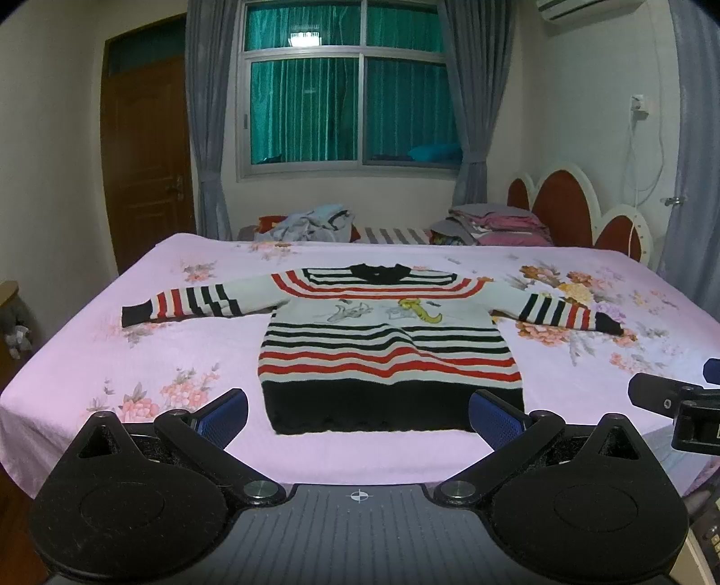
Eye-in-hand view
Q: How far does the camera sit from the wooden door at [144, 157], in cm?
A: Its depth is about 197.2 centimetres.
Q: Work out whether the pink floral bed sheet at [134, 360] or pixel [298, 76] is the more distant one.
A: Pixel [298, 76] is further away.
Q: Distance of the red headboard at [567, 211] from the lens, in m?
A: Close to 1.638 metres.
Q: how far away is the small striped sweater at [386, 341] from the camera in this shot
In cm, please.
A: Estimated at 57.9 centimetres.
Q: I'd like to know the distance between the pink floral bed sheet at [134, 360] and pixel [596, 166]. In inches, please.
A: Around 83.8 inches, point to point.
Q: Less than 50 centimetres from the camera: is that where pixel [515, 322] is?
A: No.
